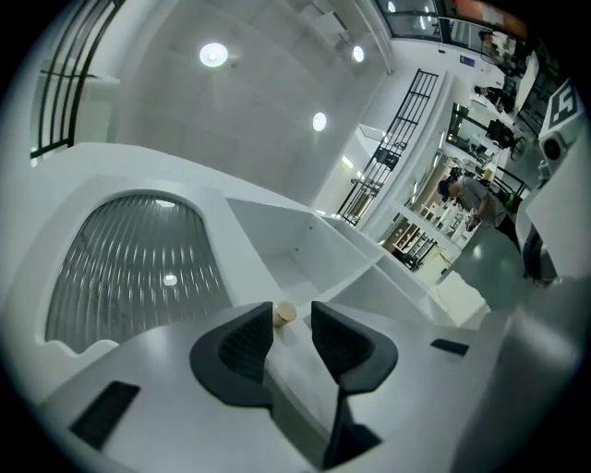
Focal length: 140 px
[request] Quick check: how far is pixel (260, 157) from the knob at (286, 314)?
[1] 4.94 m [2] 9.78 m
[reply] [1] 4.94 m
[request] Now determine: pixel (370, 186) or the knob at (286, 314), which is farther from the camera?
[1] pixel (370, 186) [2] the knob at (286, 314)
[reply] [1] pixel (370, 186)
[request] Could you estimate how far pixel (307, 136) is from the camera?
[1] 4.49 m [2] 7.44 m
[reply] [1] 4.49 m
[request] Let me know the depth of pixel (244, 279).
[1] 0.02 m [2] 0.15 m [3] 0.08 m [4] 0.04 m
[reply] [2] 0.15 m
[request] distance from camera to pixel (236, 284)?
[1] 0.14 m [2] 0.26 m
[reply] [1] 0.14 m
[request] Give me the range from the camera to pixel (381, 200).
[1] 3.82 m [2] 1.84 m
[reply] [1] 3.82 m
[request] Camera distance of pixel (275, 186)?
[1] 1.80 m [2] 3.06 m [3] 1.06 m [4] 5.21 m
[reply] [4] 5.21 m
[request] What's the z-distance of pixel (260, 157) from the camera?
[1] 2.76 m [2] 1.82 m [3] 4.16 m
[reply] [3] 4.16 m
